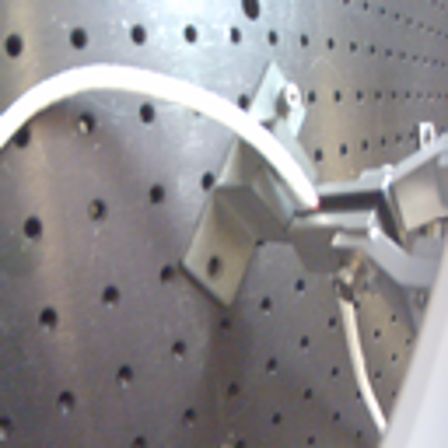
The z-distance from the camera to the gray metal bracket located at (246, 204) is 15 centimeters.
